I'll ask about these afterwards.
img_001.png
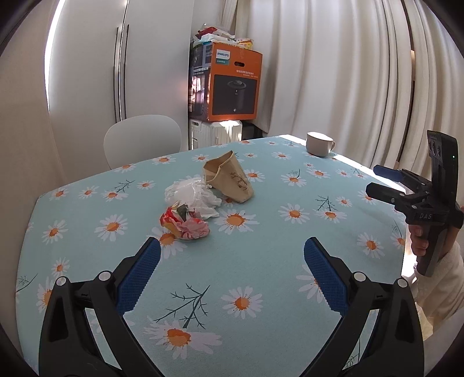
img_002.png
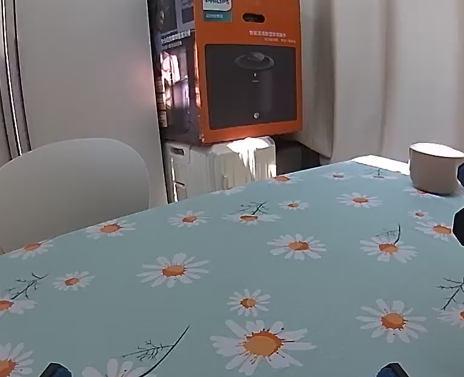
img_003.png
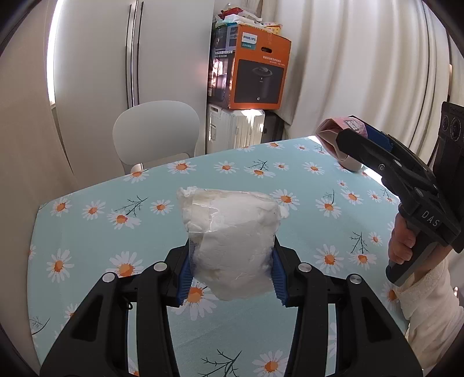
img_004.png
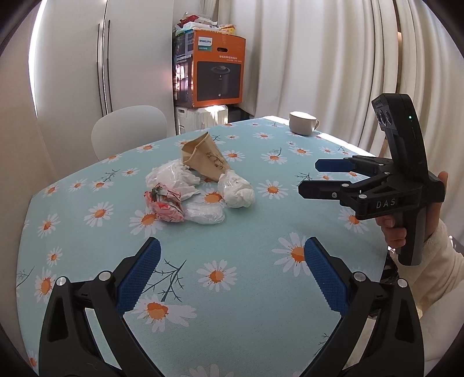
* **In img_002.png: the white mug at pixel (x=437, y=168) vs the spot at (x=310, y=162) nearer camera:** white mug at pixel (x=437, y=168)
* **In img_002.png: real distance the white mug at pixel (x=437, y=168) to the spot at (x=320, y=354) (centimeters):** 43.4
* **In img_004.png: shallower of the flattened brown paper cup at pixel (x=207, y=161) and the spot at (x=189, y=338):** spot at (x=189, y=338)
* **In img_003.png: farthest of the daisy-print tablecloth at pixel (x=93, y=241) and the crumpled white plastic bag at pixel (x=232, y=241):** daisy-print tablecloth
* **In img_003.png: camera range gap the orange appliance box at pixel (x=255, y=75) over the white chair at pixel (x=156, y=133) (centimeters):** 21.1
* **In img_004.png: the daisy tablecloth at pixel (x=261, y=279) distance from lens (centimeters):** 17.6
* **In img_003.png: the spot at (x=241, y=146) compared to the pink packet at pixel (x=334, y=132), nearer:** pink packet at pixel (x=334, y=132)
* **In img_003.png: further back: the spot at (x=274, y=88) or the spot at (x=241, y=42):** spot at (x=274, y=88)
